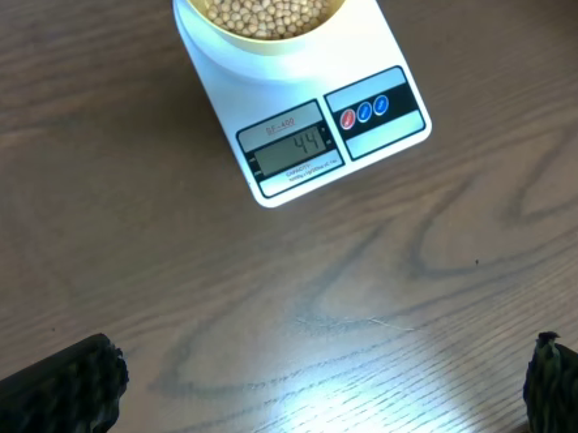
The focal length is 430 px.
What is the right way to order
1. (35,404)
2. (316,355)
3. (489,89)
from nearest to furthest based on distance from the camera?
1. (35,404)
2. (316,355)
3. (489,89)

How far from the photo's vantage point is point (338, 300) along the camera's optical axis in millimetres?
329

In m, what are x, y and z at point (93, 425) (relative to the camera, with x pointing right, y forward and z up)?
(-0.039, 0.088, -0.042)

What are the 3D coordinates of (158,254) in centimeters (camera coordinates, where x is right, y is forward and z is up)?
(-9.8, 33.2, -2.9)

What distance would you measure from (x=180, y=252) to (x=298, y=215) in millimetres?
94

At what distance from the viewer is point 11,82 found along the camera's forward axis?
34.5 cm

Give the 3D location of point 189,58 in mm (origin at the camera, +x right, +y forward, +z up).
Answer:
(-79, 349, 127)

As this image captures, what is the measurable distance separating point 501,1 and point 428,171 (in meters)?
0.17

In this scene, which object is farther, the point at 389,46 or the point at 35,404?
the point at 389,46

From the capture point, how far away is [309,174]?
323 millimetres

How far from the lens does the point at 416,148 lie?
13.46 inches

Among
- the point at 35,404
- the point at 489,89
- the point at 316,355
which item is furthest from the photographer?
the point at 489,89

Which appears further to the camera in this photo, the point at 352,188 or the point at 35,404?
the point at 352,188

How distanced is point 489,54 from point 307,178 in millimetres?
197

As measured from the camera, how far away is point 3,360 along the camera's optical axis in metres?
0.32

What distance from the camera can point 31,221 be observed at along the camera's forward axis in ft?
1.10

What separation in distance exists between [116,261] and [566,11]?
0.44 metres

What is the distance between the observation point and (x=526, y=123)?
345mm

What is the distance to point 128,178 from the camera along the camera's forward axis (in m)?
0.34

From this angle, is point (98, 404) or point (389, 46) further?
point (389, 46)

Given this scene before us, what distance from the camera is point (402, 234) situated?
1.097 ft

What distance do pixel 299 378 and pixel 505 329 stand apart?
0.17 metres

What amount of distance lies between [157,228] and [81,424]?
258 millimetres
